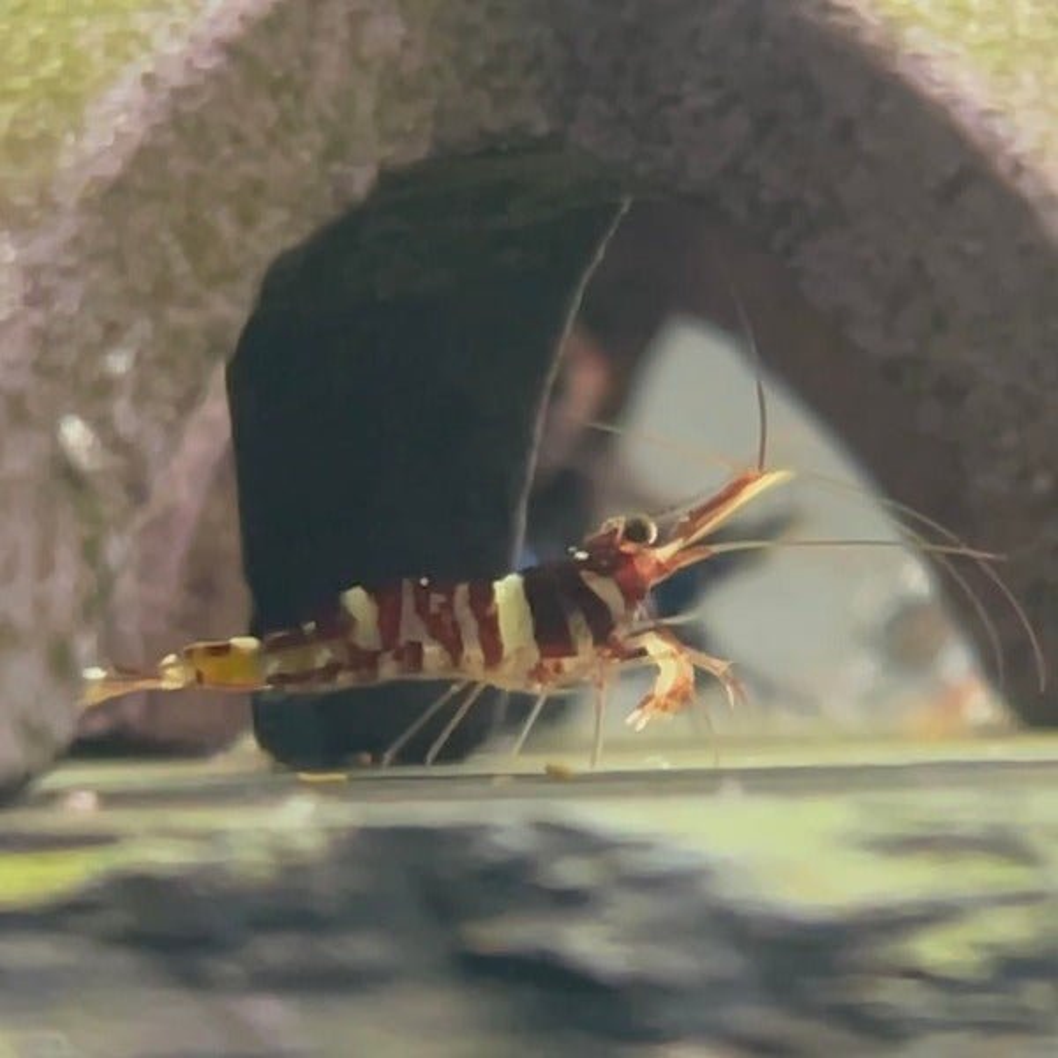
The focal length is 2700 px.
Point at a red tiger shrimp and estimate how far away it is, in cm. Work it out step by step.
Position in the image: (499, 628)
Edges: (83, 699), (986, 558)
Span in pixels = sqrt((986 - 83)^2 + (699 - 558)^2) = 914 px
Real span ≈ 3.2 cm
Distance = focal length * real span / span in pixels = 2700 * 3.2 / 914 = 9.5 cm
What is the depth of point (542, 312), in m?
0.12
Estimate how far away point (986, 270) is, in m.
0.09
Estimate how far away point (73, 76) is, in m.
0.09
